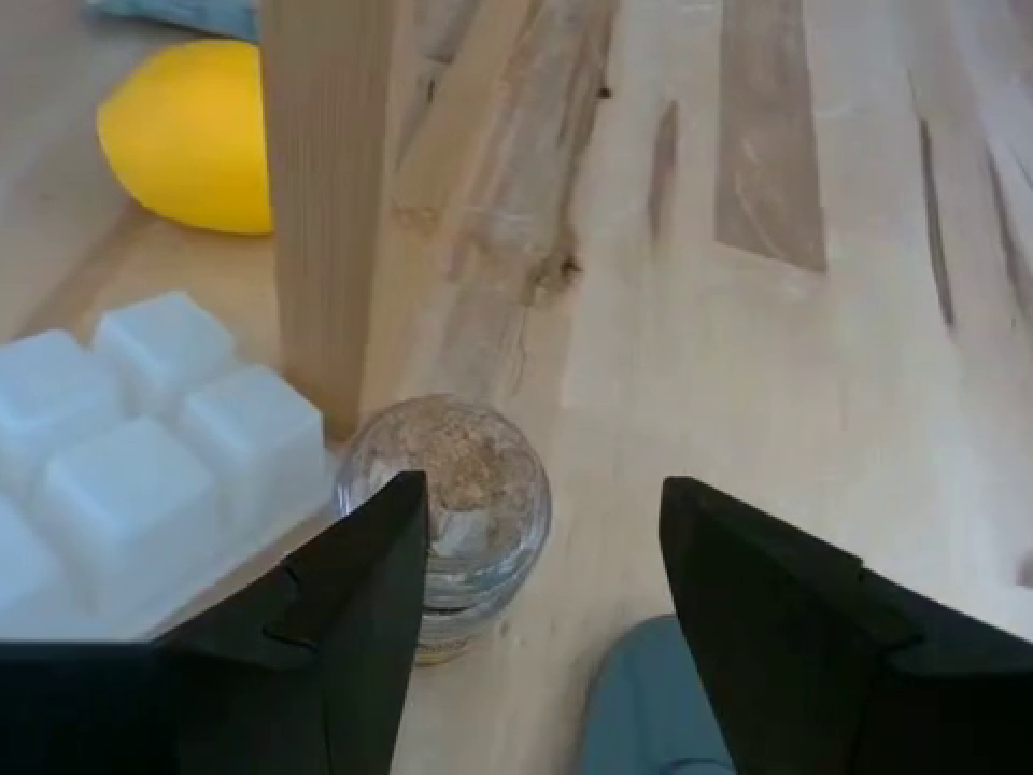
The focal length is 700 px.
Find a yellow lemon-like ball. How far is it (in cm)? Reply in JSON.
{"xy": [181, 119], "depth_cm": 17.4}
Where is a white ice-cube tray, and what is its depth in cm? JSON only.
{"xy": [29, 515], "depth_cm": 12.2}
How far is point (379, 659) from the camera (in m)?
0.08
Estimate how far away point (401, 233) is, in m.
0.22
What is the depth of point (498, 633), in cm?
15.4
